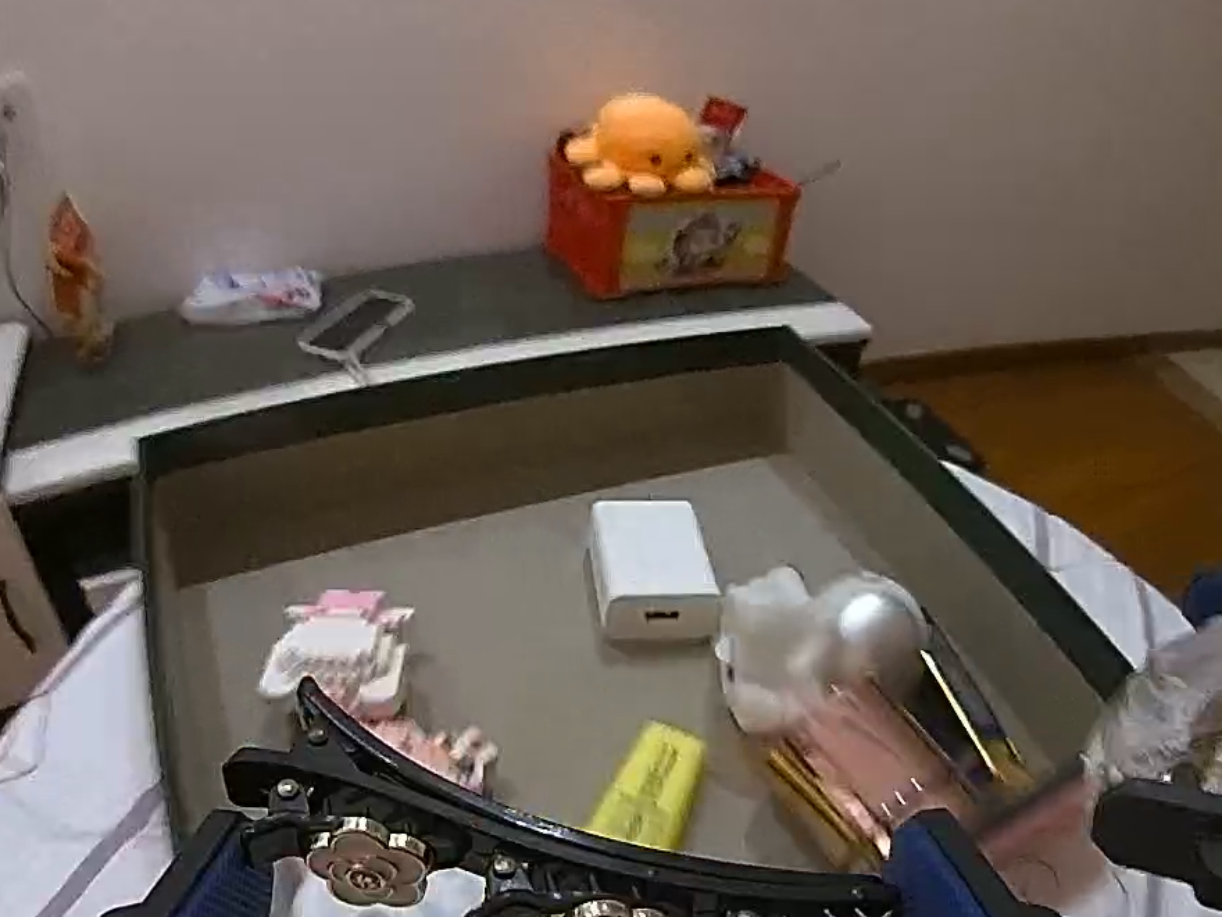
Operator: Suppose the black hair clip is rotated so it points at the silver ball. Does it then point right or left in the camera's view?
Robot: right
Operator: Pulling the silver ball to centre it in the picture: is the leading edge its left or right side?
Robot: left
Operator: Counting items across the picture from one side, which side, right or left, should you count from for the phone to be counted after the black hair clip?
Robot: right
